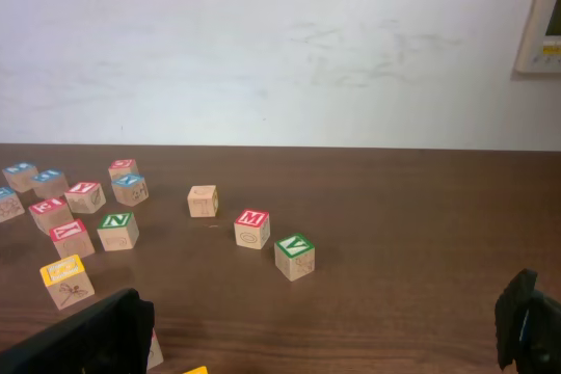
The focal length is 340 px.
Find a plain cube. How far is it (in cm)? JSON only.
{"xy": [203, 195], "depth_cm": 41.6}
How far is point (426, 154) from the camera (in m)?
0.60
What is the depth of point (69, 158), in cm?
57.8
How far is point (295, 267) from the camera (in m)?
0.33
